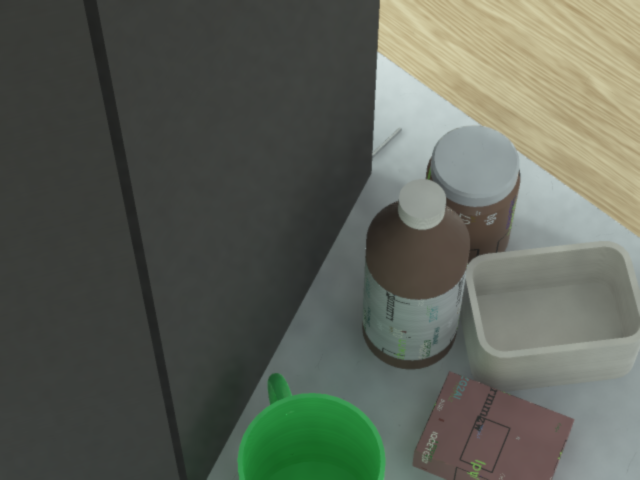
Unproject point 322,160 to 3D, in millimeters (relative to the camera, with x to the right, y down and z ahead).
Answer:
(2, -53, 1052)

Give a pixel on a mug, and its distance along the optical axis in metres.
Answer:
[310, 439], 1.052 metres

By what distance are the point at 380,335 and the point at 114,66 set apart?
1.578ft

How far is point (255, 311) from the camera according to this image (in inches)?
40.73

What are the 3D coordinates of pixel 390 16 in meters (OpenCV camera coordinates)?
(0.105, -0.332, 2.327)

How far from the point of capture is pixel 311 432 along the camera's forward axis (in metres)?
1.042

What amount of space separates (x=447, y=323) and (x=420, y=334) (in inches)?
0.81

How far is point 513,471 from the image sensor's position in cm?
105.6

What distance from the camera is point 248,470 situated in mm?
1018

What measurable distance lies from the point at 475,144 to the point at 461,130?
1.5cm

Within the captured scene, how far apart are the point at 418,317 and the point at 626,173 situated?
3.904 ft

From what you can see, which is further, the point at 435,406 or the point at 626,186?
the point at 626,186

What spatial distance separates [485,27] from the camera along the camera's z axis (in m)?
2.316

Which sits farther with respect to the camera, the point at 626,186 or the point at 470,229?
the point at 626,186

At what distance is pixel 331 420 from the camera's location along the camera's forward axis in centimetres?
102.1

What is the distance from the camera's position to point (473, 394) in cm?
108.6

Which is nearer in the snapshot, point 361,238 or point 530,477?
point 530,477

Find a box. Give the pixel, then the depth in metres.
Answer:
[489, 435], 1.070 metres

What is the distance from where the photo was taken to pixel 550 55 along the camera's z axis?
7.511 feet
